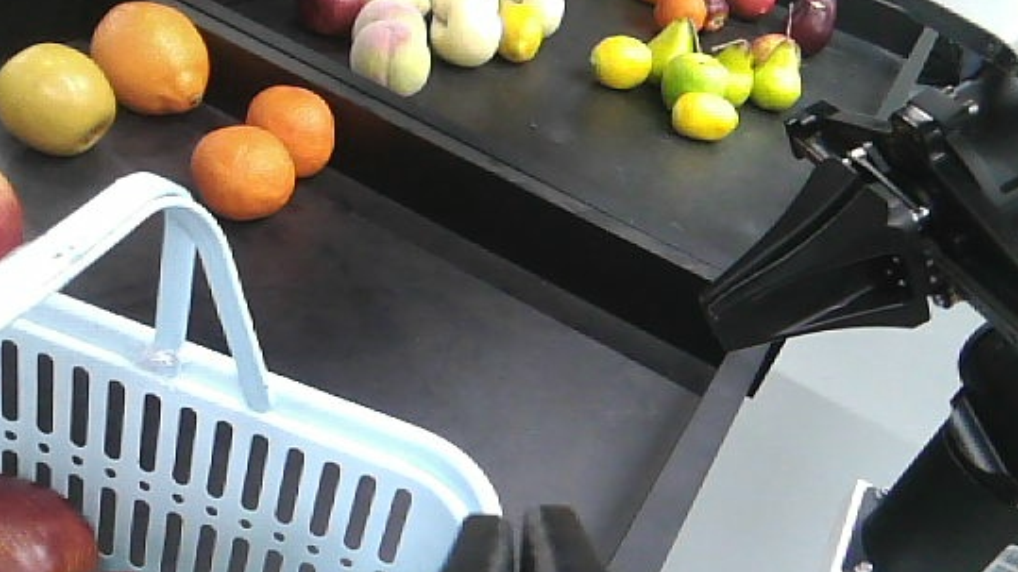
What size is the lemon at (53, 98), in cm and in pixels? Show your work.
Actual size ~ 8.0 cm
Opposite edges: (16, 136), (92, 60)
Size in the image = sqrt((92 - 16)**2 + (136 - 60)**2) = 107 px
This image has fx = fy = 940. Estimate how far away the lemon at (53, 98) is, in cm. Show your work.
Depth = focal length * actual size / size in the image = 940 * 8.0 / 107 = 70.3 cm
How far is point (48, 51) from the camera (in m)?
0.71
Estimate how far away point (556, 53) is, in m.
1.24
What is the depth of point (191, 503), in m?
0.44
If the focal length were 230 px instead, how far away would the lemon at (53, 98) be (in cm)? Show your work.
Depth = focal length * actual size / size in the image = 230 * 8.0 / 107 = 17.2 cm
